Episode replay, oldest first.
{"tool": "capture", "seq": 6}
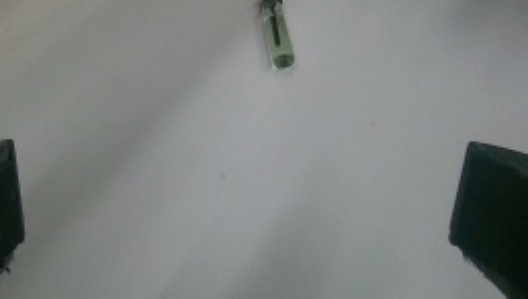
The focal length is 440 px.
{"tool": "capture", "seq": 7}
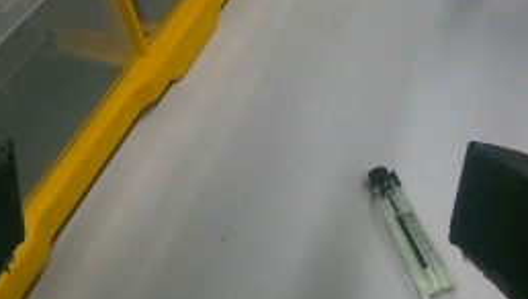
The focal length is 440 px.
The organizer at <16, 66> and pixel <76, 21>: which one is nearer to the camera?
The organizer at <16, 66>.
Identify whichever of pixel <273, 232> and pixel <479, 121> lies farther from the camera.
Pixel <479, 121>.
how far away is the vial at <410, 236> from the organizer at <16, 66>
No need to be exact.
~15 cm.
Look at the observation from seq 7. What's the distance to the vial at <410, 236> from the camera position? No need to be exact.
~17 cm.
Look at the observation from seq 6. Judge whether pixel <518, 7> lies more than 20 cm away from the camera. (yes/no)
Yes.
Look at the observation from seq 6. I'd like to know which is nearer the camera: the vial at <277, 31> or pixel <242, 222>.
Pixel <242, 222>.
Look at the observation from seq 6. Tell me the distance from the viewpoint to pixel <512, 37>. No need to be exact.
~26 cm.
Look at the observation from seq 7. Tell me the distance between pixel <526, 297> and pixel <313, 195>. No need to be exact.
~12 cm.
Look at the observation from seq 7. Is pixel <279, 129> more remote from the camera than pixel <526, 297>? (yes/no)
Yes.
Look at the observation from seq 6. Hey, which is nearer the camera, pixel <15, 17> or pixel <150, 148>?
Pixel <150, 148>.
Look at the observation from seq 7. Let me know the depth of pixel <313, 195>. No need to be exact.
~19 cm.
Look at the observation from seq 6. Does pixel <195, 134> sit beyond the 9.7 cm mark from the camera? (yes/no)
Yes.
